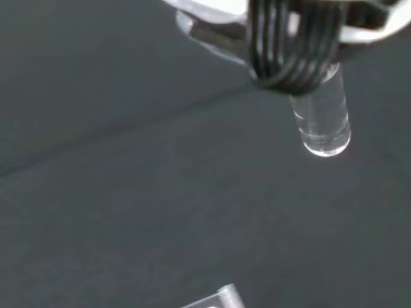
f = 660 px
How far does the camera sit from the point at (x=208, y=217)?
429 mm.
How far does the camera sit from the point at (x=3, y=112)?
525 mm.
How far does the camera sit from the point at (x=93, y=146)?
486 mm.
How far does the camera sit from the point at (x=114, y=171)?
467 mm.
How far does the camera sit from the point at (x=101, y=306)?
399 mm.
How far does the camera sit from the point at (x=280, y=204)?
427 mm.
